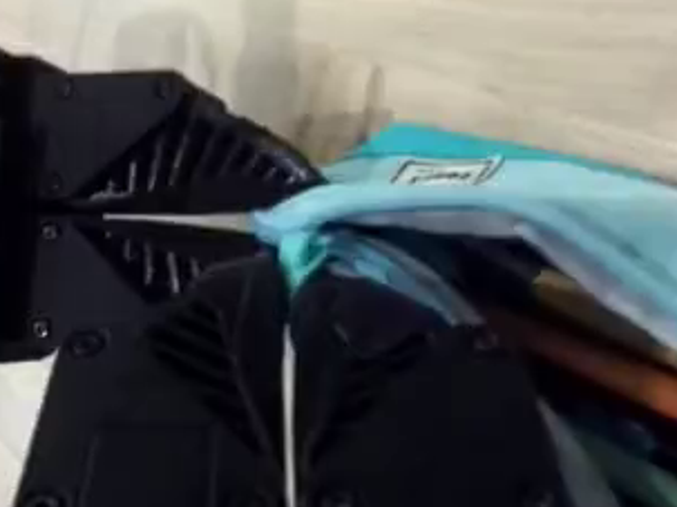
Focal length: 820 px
**Depth-wise, the spot at x=150, y=36 or the spot at x=356, y=36: which comes first?**
spot at x=356, y=36

**how far past the spot at x=655, y=224 is the spot at x=311, y=101, depth-wise
Answer in cm.**
12.7

**Measure the spot at x=150, y=36 to the spot at x=655, y=224, straight line. Answer in cm.**
28.8

